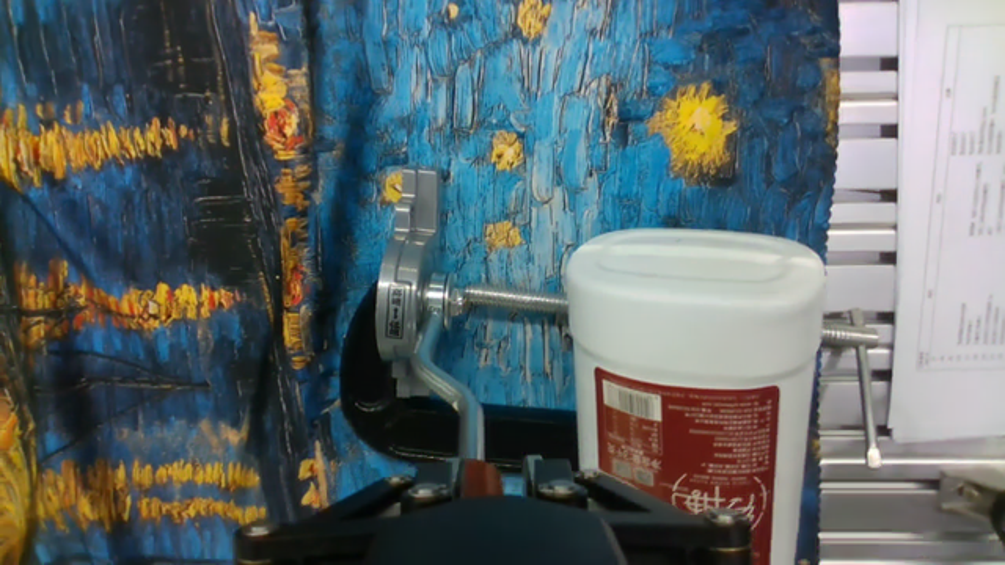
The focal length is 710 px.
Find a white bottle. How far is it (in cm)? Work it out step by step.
Location: (696, 303)
Endpoints: (576, 378), (809, 405)
Size in the image = √((809 - 576)² + (405 - 378)²) = 235 px
Real size ≈ 11.8 cm
Depth = focal length · real size / size in the image = 710 · 11.8 / 235 = 35.7 cm
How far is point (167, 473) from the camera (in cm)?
51.5
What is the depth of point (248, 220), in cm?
46.8
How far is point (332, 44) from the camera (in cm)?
43.1
